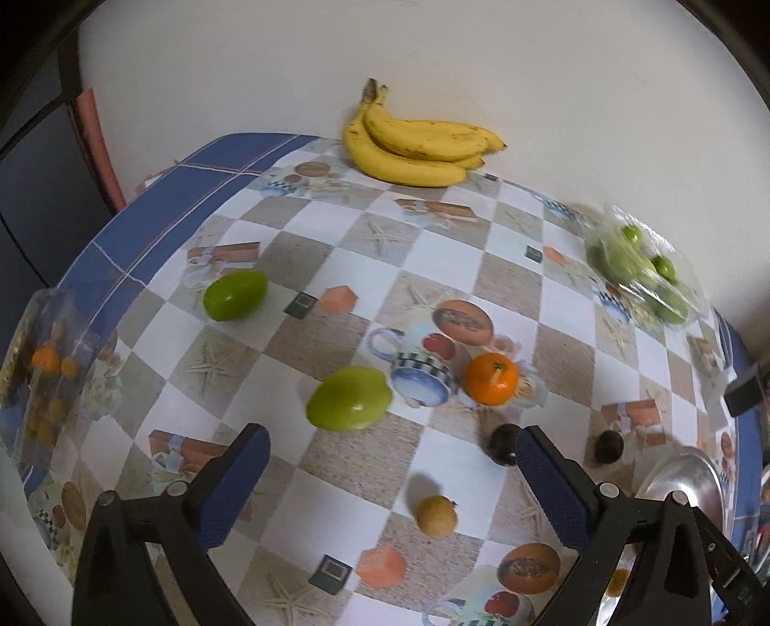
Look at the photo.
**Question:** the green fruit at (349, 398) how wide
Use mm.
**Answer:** That'd be about 37 mm.

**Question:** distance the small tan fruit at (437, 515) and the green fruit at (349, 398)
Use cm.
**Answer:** Around 8.6 cm.

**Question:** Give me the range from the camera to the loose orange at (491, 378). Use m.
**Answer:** The loose orange at (491, 378) sits about 0.182 m away.

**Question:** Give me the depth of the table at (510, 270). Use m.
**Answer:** Approximately 0.274 m.

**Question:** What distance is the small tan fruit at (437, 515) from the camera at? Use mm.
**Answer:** It's roughly 146 mm from the lens.

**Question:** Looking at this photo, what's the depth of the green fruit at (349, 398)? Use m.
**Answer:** The depth is 0.167 m.

